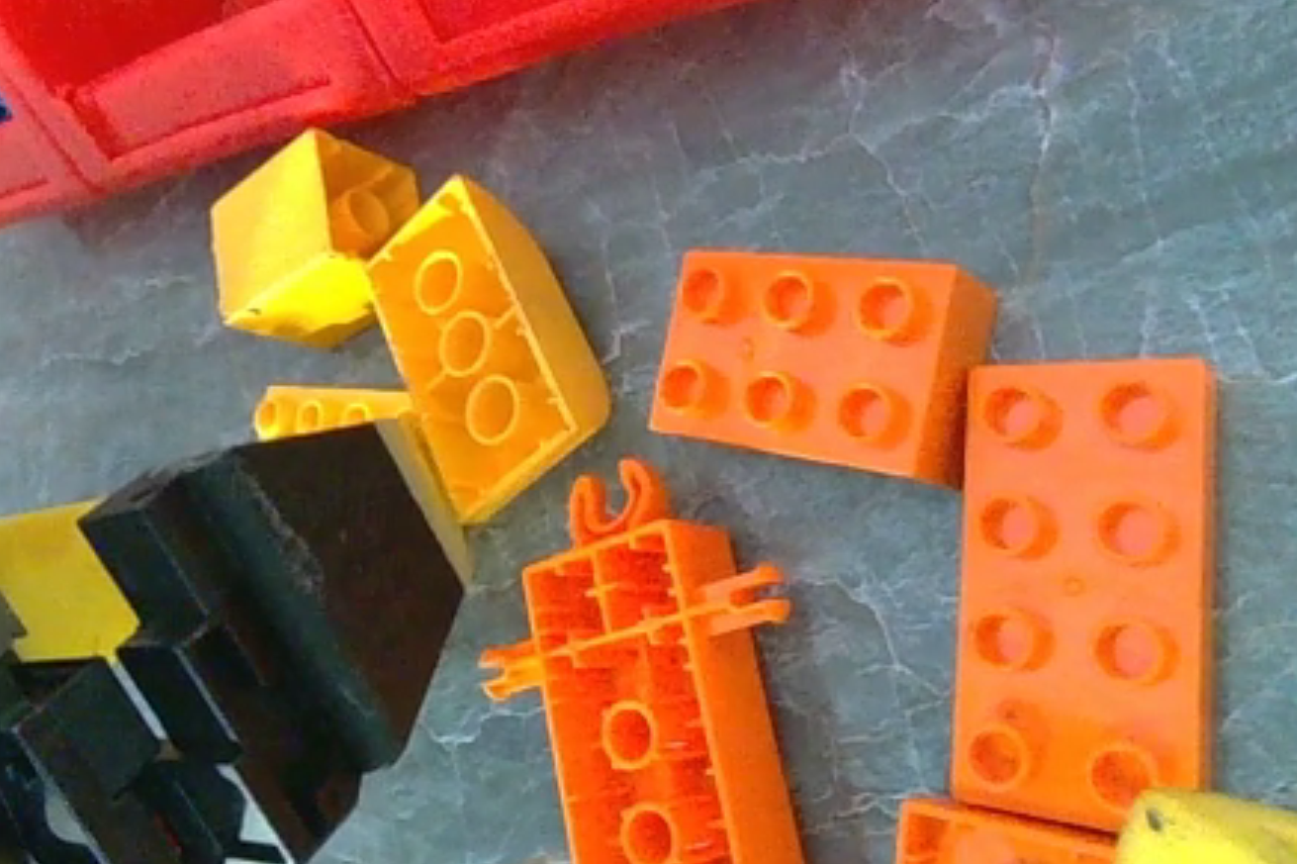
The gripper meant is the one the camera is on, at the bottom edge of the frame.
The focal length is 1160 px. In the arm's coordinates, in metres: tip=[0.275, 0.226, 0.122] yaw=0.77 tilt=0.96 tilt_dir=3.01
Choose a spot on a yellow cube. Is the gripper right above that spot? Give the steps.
Yellow cube: pixel (301, 227)
Going straight down, the gripper lands at: (973, 781)
Error right in the image ~ -0.127 m
Error up in the image ~ 0.110 m
Image right, in the arm's axes = (cos(yaw), sin(yaw)) = (cos(0.77), sin(0.77)) = (0.718, 0.696)
Image up, in the arm's axes = (-sin(yaw), cos(yaw)) = (-0.696, 0.718)
Move = error right * image right + error up * image up = -0.127 * (0.718, 0.696) + 0.110 * (-0.696, 0.718) = (-0.168, -0.009) m
New position = tip + move = (0.275, 0.226) + (-0.168, -0.009) = (0.107, 0.217) m
Distance to move = sqrt((-0.168)**2 + (-0.009)**2) = 0.168 m
Lined up (within 0.02 m)? 0.168 >= 0.02, so no
